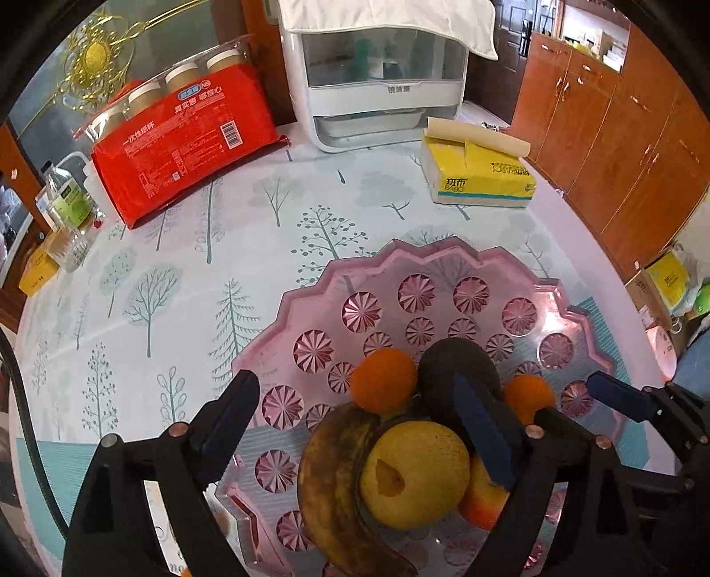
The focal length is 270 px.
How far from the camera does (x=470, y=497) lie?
12.1cm

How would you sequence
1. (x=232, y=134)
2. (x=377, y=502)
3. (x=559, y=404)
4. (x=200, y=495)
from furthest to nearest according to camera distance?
(x=232, y=134) → (x=559, y=404) → (x=377, y=502) → (x=200, y=495)

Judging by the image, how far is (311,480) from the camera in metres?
0.127

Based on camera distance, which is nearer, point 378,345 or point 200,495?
point 200,495

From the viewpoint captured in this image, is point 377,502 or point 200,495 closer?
point 200,495

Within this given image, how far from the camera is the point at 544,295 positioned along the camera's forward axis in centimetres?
16.9

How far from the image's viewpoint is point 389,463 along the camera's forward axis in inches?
5.11

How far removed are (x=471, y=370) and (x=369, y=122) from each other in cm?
34.9

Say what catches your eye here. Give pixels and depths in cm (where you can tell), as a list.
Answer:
- pink scalloped dish (400, 249): 18.5 cm
- yellow pear (413, 475): 11.8 cm
- bottle (67, 200)
- dark avocado (457, 369)
- white appliance (377, 89): 27.0 cm
- browned banana (329, 480): 12.7 cm

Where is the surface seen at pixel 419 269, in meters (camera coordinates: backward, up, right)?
(-0.190, 0.023, 0.047)

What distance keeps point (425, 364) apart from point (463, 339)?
30 mm

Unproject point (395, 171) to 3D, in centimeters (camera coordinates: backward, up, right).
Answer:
(-33.7, 17.4, 5.7)

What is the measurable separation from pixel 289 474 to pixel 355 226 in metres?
0.244

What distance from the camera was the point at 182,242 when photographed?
29.8 cm

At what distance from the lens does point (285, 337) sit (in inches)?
6.55

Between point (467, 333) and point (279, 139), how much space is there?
39.5cm

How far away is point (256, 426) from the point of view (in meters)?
0.144

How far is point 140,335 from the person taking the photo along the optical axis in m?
0.236
